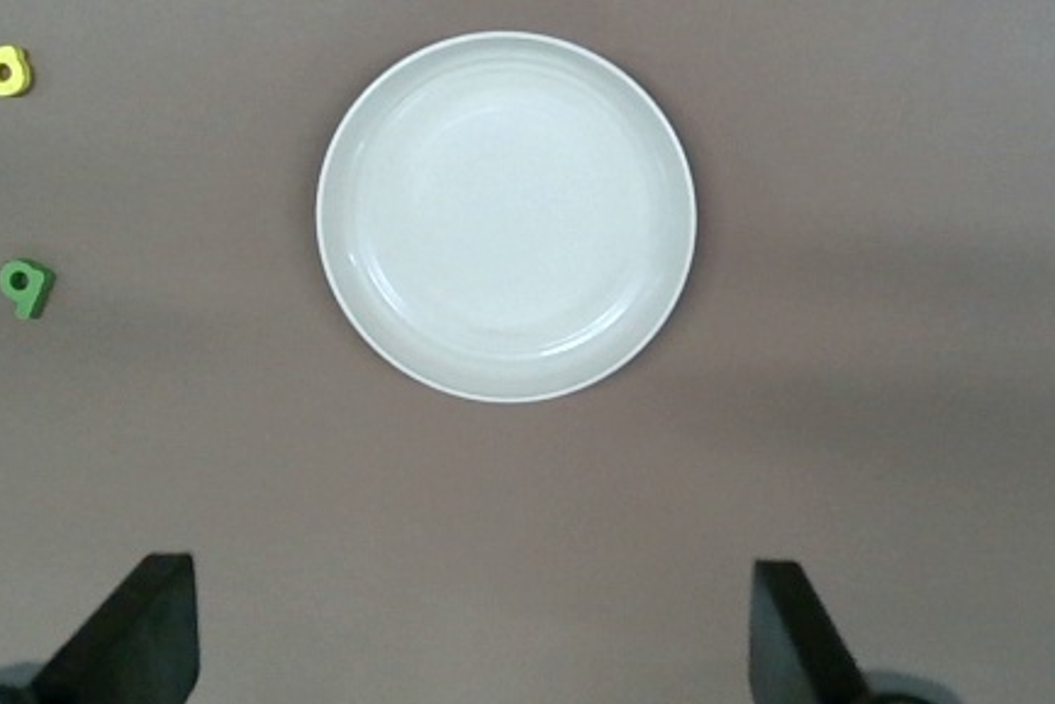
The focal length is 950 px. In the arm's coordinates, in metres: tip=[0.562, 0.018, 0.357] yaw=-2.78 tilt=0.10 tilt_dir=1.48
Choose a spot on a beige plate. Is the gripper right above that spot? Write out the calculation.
Beige plate: pixel (508, 213)
Spot straight below the gripper: (546, 213)
Gap right in the image: about -0.020 m
Gap up in the image: about 0.000 m
Image right, in the arm's axes = (cos(yaw), sin(yaw)) = (cos(-2.78), sin(-2.78)) = (-0.935, -0.354)
Image up, in the arm's axes = (-sin(yaw), cos(yaw)) = (0.354, -0.935)
Move = gap right * image right + gap up * image up = -0.020 * (-0.935, -0.354) + 0.000 * (0.354, -0.935) = (0.019, 0.007) m
Goal = tip + move = (0.562, 0.018) + (0.019, 0.007) = (0.581, 0.025) m
Distance to move = sqrt(0.019^2 + 0.007^2) = 0.02025 m
Lined up (within 0.02 m)? 0.02025 >= 0.02, so no
